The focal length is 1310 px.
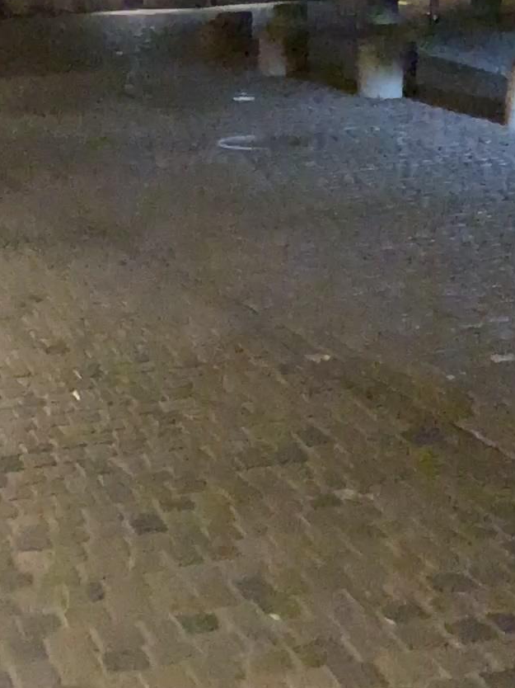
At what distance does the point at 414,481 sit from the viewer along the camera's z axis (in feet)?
11.6

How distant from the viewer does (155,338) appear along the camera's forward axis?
477 cm

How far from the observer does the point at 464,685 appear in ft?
8.32

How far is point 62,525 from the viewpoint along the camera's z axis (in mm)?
3224

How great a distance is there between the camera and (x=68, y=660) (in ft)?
8.52

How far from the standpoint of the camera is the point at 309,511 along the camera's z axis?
334cm

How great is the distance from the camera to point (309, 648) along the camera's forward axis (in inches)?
105
